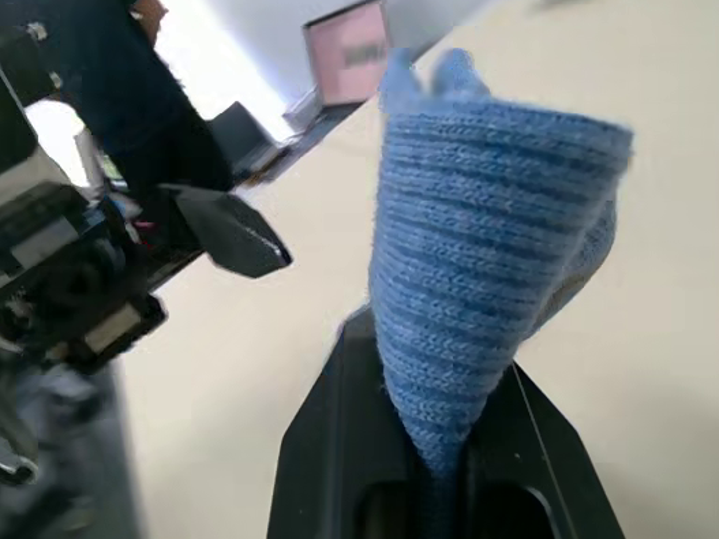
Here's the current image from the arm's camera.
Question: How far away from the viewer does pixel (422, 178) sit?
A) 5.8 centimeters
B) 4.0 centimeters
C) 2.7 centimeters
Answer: A

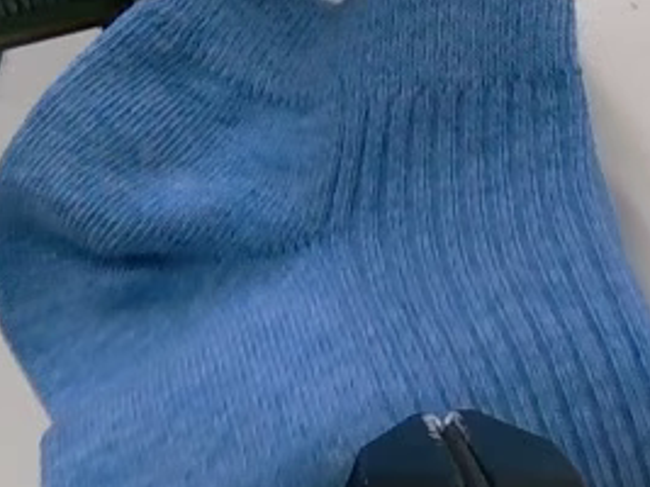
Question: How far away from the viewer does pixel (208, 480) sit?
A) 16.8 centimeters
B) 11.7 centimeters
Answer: B

